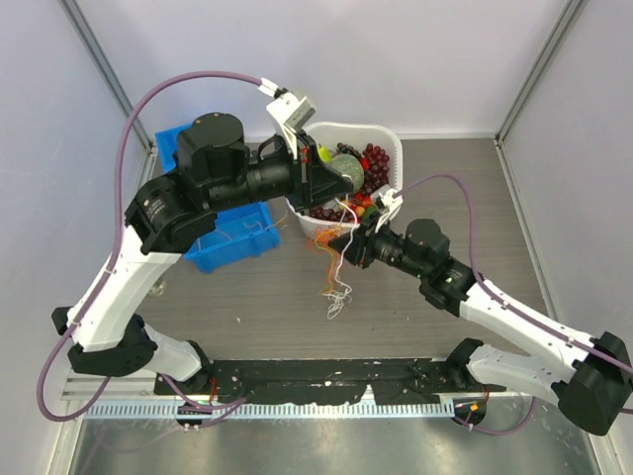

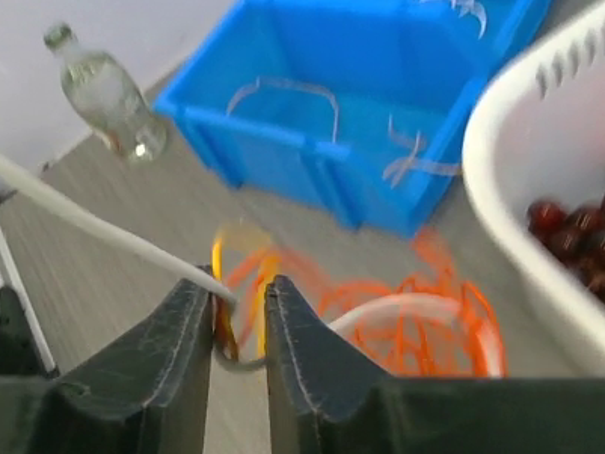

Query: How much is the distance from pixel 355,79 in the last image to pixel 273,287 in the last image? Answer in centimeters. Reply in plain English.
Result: The distance from pixel 355,79 in the last image to pixel 273,287 in the last image is 46.1 cm.
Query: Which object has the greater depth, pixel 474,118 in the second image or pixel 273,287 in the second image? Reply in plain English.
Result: Depth comparison of pixel 474,118 in the second image and pixel 273,287 in the second image: the farther is pixel 474,118 in the second image.
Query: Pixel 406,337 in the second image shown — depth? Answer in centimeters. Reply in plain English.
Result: Pixel 406,337 in the second image shown sits 42.7 cm from the camera.
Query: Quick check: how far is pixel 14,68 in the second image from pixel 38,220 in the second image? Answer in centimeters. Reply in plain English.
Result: The distance separating pixel 14,68 in the second image and pixel 38,220 in the second image is roughly 19.4 cm.
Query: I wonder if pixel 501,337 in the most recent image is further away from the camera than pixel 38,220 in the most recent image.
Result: no
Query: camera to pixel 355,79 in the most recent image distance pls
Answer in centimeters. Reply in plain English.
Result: The photo places pixel 355,79 in the most recent image at a depth of 56.2 cm.
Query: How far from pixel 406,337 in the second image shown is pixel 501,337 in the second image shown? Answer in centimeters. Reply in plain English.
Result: The actual distance between pixel 501,337 in the second image shown and pixel 406,337 in the second image shown is close to 6.3 cm.
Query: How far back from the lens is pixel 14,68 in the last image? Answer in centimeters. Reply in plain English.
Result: The range from the camera to pixel 14,68 in the last image is 67.8 cm.
